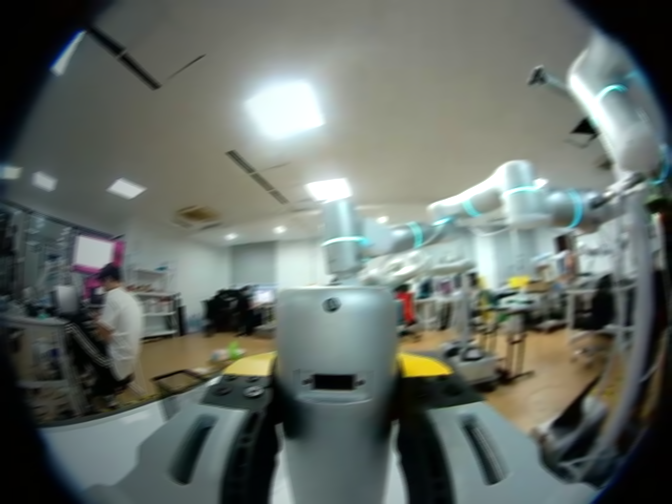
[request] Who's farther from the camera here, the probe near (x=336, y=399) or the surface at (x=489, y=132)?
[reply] The surface at (x=489, y=132).
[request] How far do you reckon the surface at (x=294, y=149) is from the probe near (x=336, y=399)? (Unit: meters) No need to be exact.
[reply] Approximately 2.7 meters.
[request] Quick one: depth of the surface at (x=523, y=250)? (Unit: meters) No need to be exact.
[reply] Approximately 3.5 meters.
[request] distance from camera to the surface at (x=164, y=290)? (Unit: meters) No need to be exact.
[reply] Approximately 3.7 meters.
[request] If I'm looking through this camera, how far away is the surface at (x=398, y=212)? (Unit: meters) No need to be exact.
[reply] Approximately 4.3 meters.
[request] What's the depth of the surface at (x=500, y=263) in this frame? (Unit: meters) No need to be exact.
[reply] Approximately 3.8 meters.
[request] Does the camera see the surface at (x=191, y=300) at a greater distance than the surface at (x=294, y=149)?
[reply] Yes.
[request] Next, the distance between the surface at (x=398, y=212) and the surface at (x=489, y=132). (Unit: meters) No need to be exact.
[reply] Approximately 2.6 meters.
